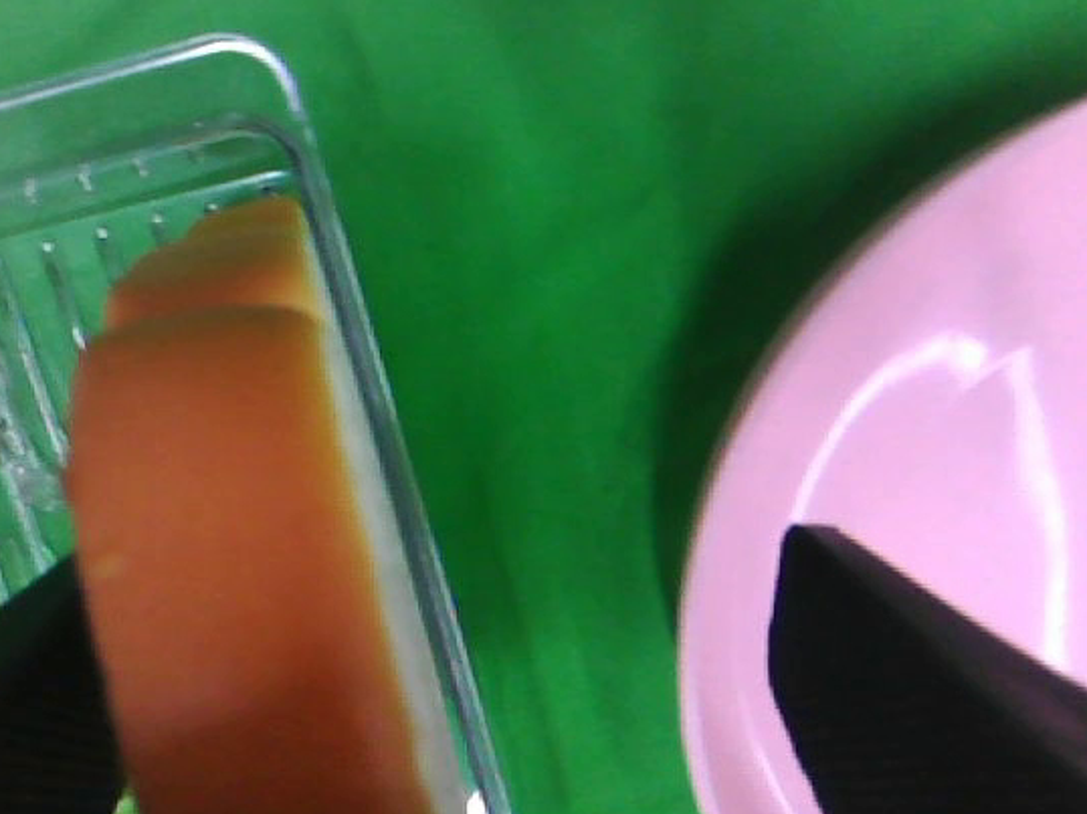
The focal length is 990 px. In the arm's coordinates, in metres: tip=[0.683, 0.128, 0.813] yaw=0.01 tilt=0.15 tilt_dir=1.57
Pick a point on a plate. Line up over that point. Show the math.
Plate: at (928, 415)
Where the gripper would land: (450, 411)
Gap right in the image ≈ 0.092 m
Gap up in the image ≈ 0.004 m
Image right, in the arm's axes = (cos(yaw), sin(yaw)) = (cos(0.01), sin(0.01)) = (1.000, 0.010)
Image up, in the arm's axes = (-sin(yaw), cos(yaw)) = (-0.010, 1.000)
Move = gap right * image right + gap up * image up = 0.092 * (1.000, 0.010) + 0.004 * (-0.010, 1.000) = (0.092, 0.005) m
Goal = tip + move = (0.683, 0.128) + (0.092, 0.005) = (0.775, 0.133) m
Distance to move = sqrt(0.092^2 + 0.005^2) = 0.092 m
Lined up to begin with (within 0.02 m)? 0.092 >= 0.02, so no
